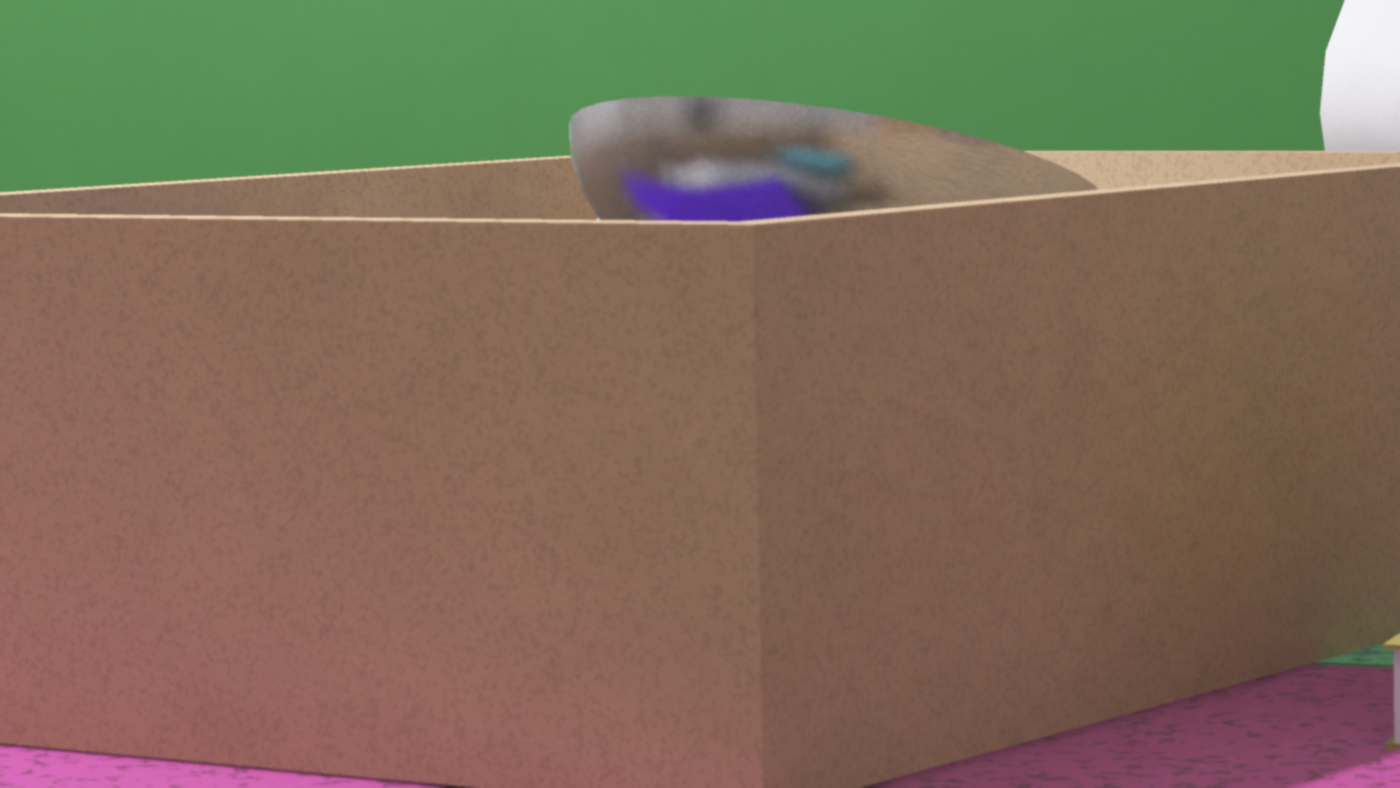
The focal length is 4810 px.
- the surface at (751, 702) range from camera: 978 mm.
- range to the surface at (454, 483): 1016 mm.
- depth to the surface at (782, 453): 980 mm.
